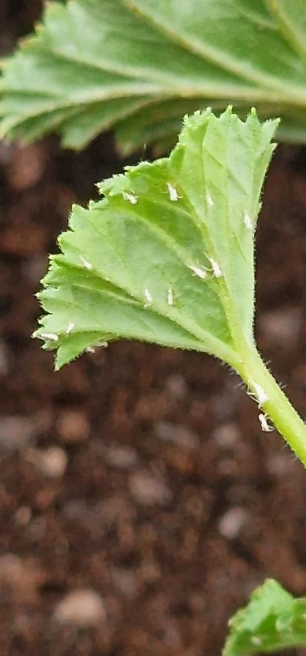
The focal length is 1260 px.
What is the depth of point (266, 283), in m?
0.20
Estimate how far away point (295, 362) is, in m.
0.20
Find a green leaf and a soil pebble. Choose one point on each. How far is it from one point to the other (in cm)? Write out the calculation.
Green leaf: at (165, 248), depth ~ 11.1 cm
Soil pebble: at (80, 609), depth ~ 18.3 cm
Offset in the image plane ~ 4.9 cm
Depth offset = 18.3 - 11.1 = 7.2 cm
Distance = sqrt(offset in the image plane**2 + depth offset**2) = sqrt(4.9**2 + 7.2**2) = 8.7 cm
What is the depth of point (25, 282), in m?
0.19
